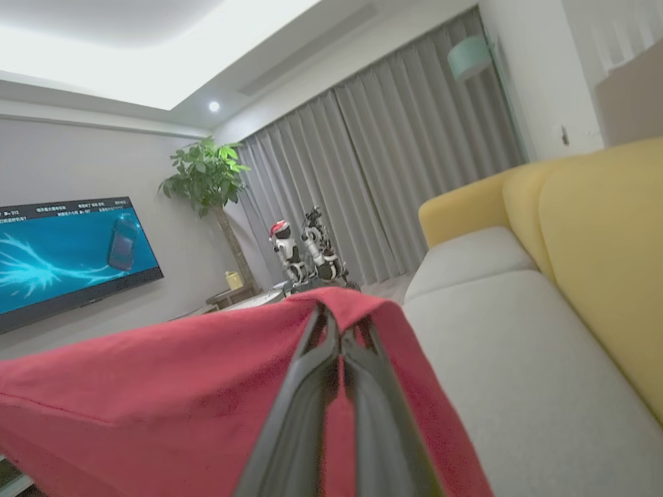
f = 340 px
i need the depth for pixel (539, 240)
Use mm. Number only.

1226

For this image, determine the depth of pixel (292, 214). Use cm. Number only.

394.9

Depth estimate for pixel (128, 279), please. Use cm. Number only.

252.3

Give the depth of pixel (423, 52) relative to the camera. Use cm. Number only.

319.1

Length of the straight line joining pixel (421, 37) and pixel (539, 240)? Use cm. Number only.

268.6

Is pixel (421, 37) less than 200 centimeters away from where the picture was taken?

no

